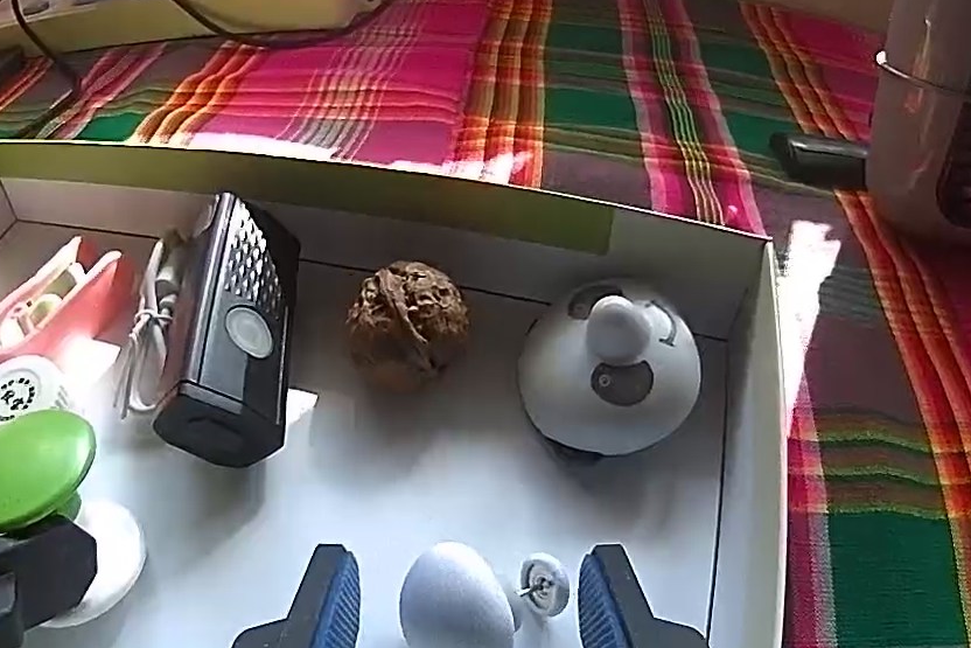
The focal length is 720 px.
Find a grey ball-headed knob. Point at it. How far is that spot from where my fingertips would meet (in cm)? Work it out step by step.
Where the fingertips would meet: at (466, 585), depth ≈ 12.9 cm
Grey ball-headed knob: at (456, 614), depth ≈ 11.3 cm
Ahead = object depth − fingertip depth = 11.3 − 12.9 = -1.6 cm
Right of the fingertips ≈ -0.2 cm
Down from the fingertips ≈ 0.0 cm
Straight-line distance = √(ahead² + right² + down²) = √((-1.6)² + (-0.2)² + 0.0²) = 1.6 cm
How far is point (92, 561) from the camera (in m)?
0.122
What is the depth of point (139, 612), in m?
0.133
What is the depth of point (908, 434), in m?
0.163
